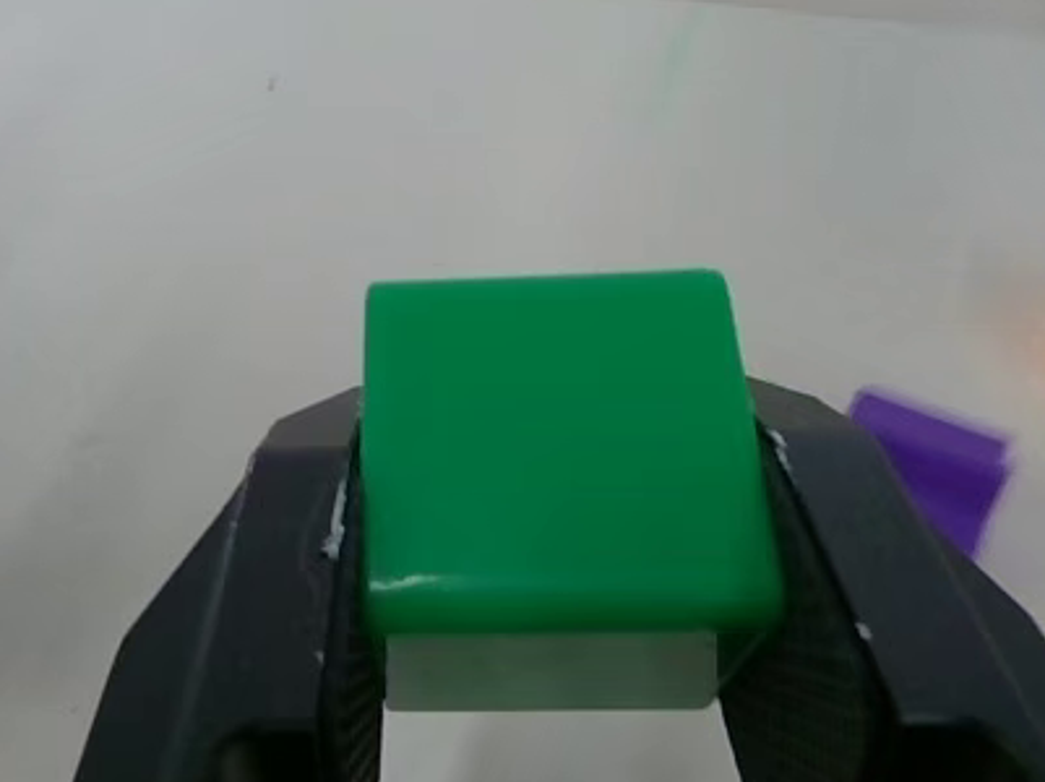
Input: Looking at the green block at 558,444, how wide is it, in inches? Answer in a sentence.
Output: The true width of the green block at 558,444 is 1.1 in.
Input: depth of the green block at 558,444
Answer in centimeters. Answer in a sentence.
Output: Measured from the camera, the green block at 558,444 is 7.4 cm away.
